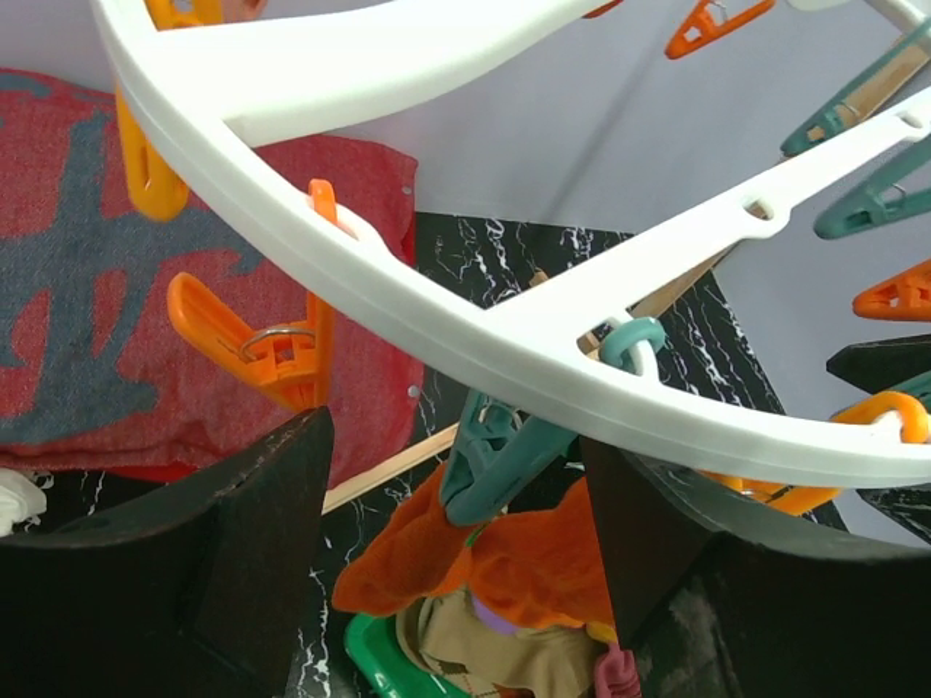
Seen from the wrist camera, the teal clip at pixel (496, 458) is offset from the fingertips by 1 cm to the right.
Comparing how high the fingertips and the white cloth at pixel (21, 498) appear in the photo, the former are higher.
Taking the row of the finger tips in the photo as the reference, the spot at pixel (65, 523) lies below it.
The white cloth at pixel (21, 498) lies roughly 38 cm from the fingertips.
